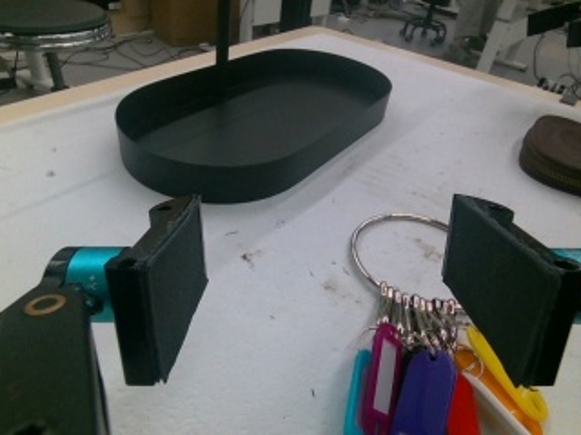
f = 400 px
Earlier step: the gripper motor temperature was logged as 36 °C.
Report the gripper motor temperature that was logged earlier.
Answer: 36 °C
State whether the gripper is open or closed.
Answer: The gripper is open.
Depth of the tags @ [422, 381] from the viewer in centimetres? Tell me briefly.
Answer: I'd say 15.5 cm.
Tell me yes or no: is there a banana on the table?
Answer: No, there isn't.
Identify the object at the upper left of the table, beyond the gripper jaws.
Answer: It is a dark oval tray with a raised rim.
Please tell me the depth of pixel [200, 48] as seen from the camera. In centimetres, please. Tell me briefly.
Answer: Its depth is about 243.5 cm.
